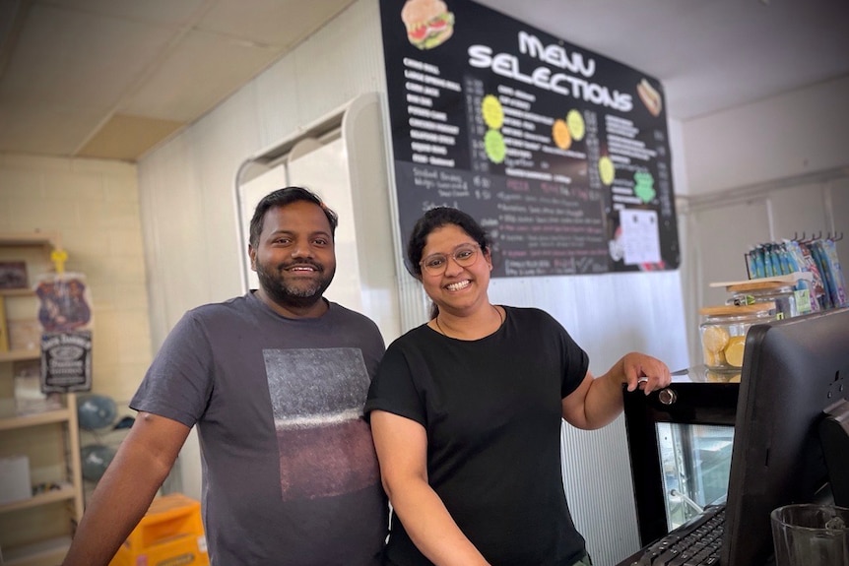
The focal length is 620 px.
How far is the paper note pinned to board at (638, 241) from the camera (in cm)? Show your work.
Edge pixels: (641, 209), (641, 266)
Real size ≈ 28.9 cm
Size in the image = 266 − 209 = 57 px
Depth = focal length × real size ÷ size in the image = 620 × 28.9 ÷ 57 = 314.4 cm
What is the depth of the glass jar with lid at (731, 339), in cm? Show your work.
Edge pixels: (702, 316), (776, 316)
Real size ≈ 17.8 cm
Size in the image = 776 − 702 = 74 px
Depth = focal length × real size ÷ size in the image = 620 × 17.8 ÷ 74 = 149.1 cm
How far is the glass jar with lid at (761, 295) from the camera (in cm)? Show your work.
Edge pixels: (726, 288), (796, 307)
Real size ≈ 20.0 cm
Size in the image = √((796 − 726)² + (307 − 288)²) = 73 px
Depth = focal length × real size ÷ size in the image = 620 × 20.0 ÷ 73 = 169.9 cm
